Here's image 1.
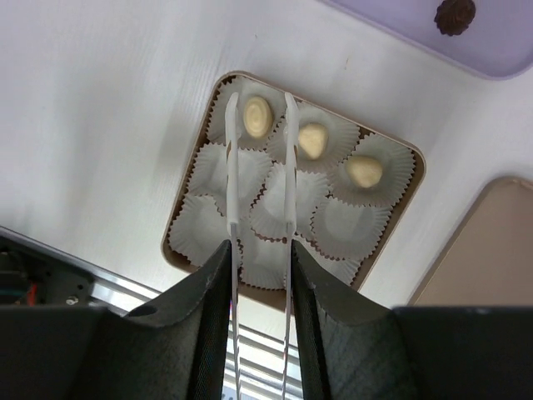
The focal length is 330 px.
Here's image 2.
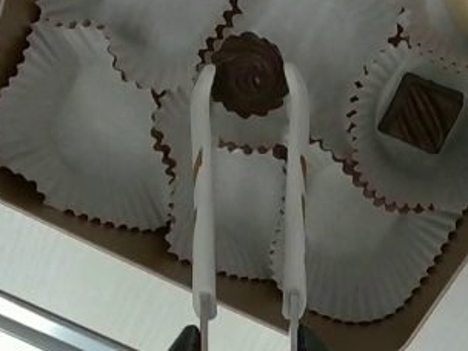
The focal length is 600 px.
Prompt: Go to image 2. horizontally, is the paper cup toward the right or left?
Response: left

